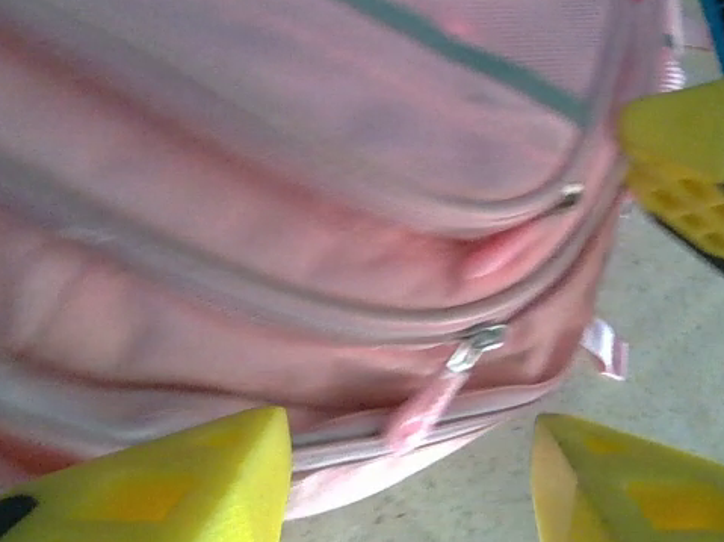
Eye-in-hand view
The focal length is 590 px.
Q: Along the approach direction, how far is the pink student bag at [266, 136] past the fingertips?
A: 0.073 m ahead.
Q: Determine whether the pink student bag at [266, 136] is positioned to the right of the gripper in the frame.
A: No.
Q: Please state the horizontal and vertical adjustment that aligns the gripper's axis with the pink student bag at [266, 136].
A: It's 0.036 m to the left and 0.026 m up.
